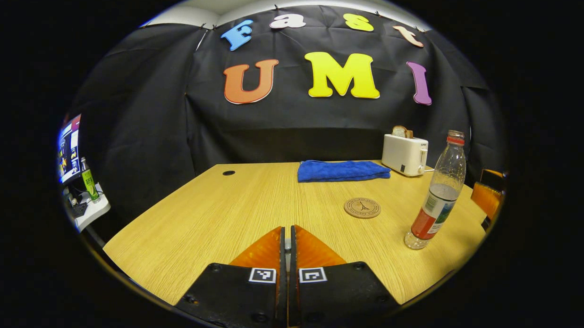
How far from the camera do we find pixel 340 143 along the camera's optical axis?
61.7cm

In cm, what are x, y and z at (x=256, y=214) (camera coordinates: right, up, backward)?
(-7.5, -12.3, -29.6)

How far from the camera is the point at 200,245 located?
0.188 meters

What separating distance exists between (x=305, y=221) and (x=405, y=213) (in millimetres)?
233

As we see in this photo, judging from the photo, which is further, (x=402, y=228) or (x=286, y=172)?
(x=286, y=172)

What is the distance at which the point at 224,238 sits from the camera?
218mm

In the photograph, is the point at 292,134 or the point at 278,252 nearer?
the point at 278,252

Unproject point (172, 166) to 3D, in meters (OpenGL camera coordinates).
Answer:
(-0.616, -0.014, -0.589)

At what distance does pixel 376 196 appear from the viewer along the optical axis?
13.34 inches

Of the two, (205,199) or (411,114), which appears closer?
(205,199)

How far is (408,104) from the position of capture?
48.9 centimetres

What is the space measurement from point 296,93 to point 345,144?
1.099 feet

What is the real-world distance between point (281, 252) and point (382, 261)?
0.173 meters

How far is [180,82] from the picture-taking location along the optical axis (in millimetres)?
538

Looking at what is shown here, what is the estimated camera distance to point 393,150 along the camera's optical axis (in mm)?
505

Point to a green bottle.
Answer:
[89, 180]

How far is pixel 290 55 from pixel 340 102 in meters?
0.366

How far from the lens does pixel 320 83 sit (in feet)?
1.819
